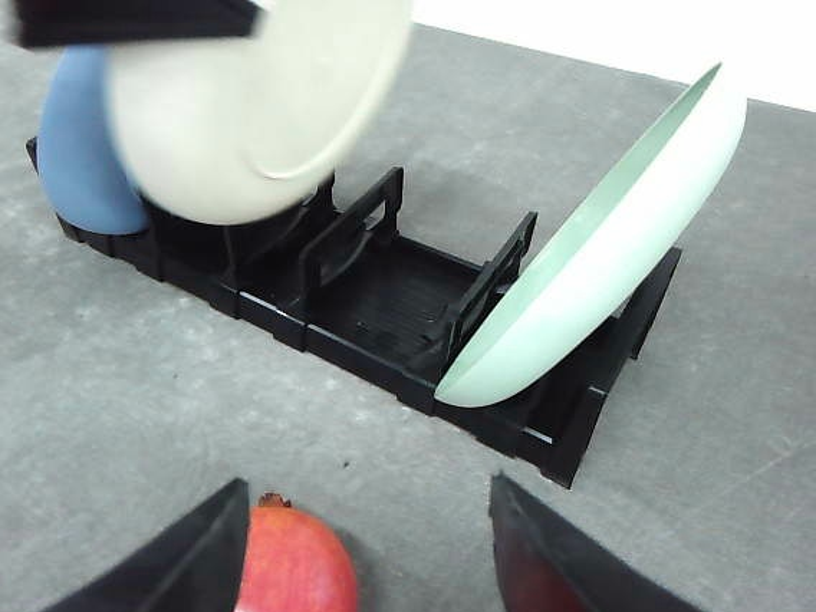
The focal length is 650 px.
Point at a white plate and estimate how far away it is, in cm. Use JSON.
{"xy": [230, 128], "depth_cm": 26.5}
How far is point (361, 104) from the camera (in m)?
0.301
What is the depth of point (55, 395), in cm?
39.0
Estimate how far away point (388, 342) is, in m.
0.408
